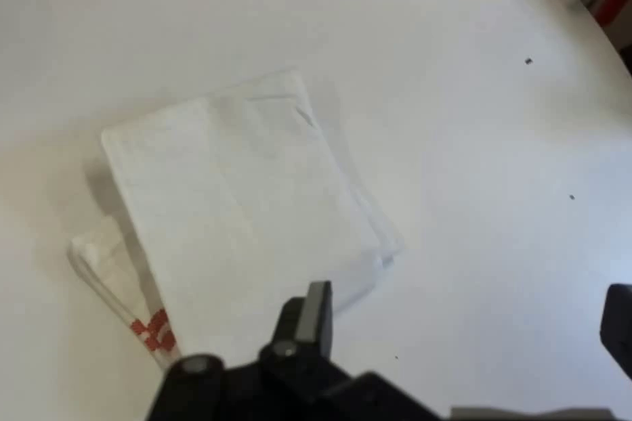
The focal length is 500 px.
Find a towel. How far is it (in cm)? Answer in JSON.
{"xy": [250, 195], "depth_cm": 37.0}
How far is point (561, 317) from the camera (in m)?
0.376
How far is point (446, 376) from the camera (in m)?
0.344
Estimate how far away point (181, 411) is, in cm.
9.5
